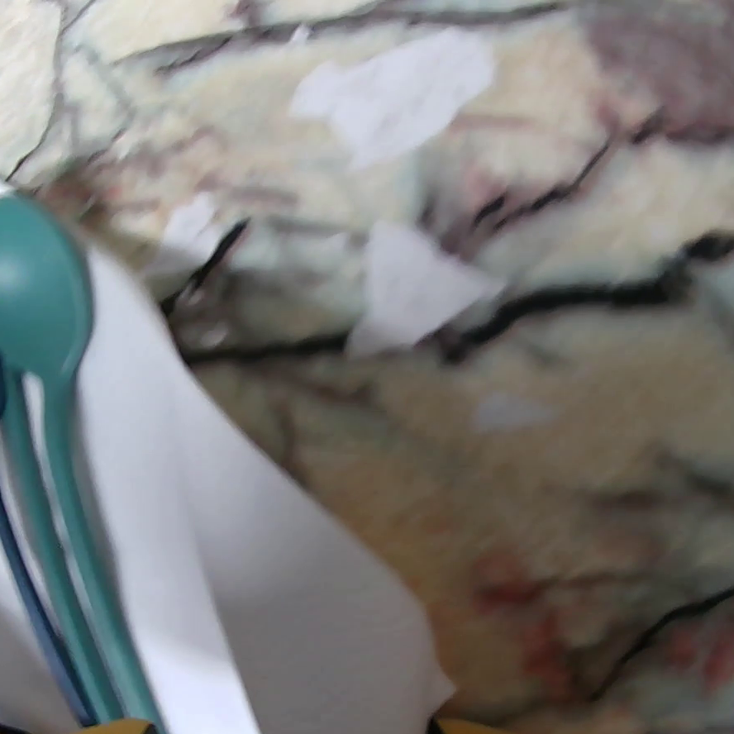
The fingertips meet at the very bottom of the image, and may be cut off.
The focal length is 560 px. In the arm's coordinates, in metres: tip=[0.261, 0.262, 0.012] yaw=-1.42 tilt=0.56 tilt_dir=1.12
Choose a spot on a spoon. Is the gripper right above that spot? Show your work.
Spoon: at (30, 283)
Going straight down, the gripper lands at: (321, 687)
Gap right in the picture ≈ -0.066 m
Gap up in the picture ≈ 0.077 m
Picture right, in the arm's axes = (cos(yaw), sin(yaw)) = (cos(-1.42), sin(-1.42)) = (0.150, -0.989)
Picture up, in the arm's axes = (-sin(yaw), cos(yaw)) = (0.989, 0.150)
Move = gap right × picture right + gap up × picture up = -0.066 × (0.150, -0.989) + 0.077 × (0.989, 0.150) = (0.066, 0.077) m
Goal = tip + move = (0.261, 0.262) + (0.066, 0.077) = (0.327, 0.339) m
Length of the move = √(0.066² + 0.077²) = 0.101 m
Lined up (within 0.02 m)? 0.101 ≥ 0.02, so no
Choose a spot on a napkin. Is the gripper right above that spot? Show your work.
Napkin: at (247, 564)
Going straight down, the gripper lands at: (321, 687)
Gap right in the picture ≈ -0.017 m
Gap up in the picture ≈ 0.022 m
Picture right, in the arm's axes = (cos(yaw), sin(yaw)) = (cos(-1.42), sin(-1.42)) = (0.150, -0.989)
Picture up, in the arm's axes = (-sin(yaw), cos(yaw)) = (0.989, 0.150)
Move = gap right × picture right + gap up × picture up = -0.017 × (0.150, -0.989) + 0.022 × (0.989, 0.150) = (0.019, 0.020) m
Goal = tip + move = (0.261, 0.262) + (0.019, 0.020) = (0.280, 0.282) m
Length of the move = √(0.019² + 0.020²) = 0.028 m
Lined up (within 0.02 m)? 0.028 ≥ 0.02, so no
